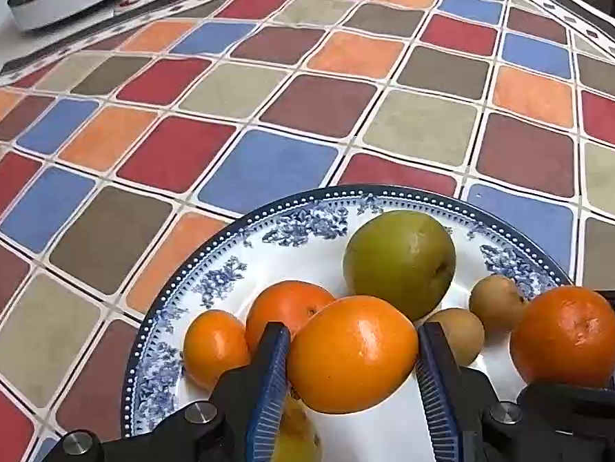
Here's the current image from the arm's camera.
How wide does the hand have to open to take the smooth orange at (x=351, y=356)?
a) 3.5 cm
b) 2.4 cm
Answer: a
